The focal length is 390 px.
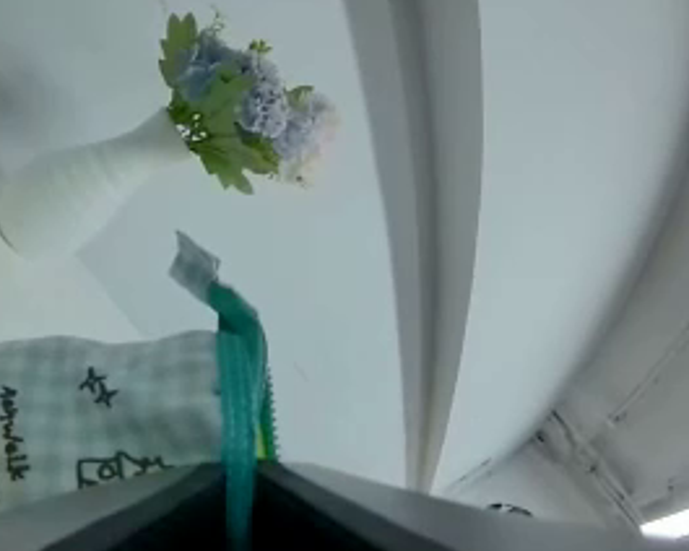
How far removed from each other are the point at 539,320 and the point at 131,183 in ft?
4.936

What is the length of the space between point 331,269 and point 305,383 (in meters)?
0.449

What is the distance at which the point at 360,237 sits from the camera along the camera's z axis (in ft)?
3.058

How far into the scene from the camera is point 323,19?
58.5 cm

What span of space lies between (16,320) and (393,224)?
828mm

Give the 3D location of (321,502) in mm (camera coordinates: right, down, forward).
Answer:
(-3, 50, 81)

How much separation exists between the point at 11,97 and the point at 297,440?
1.423 metres

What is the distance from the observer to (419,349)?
4.724 ft

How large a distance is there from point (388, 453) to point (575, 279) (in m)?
1.285

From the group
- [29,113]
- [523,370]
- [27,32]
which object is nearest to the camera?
[27,32]

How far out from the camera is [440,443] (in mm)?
1961

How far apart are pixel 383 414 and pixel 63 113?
159.2 cm

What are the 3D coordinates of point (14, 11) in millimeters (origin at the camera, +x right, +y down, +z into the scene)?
(-405, -360, 334)

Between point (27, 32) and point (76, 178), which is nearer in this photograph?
point (76, 178)

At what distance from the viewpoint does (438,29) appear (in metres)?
0.653

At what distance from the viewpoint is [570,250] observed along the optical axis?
1260 millimetres

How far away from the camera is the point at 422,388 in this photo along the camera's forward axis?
168.8 centimetres

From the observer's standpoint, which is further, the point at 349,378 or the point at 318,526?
the point at 349,378

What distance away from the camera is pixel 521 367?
172.3 cm

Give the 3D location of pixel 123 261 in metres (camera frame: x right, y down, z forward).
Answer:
(-0.403, -0.028, 0.643)

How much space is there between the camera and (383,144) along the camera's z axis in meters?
0.803

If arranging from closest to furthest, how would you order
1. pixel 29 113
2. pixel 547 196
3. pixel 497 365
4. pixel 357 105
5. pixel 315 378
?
pixel 29 113 → pixel 357 105 → pixel 547 196 → pixel 315 378 → pixel 497 365

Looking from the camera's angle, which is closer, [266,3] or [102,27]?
[102,27]
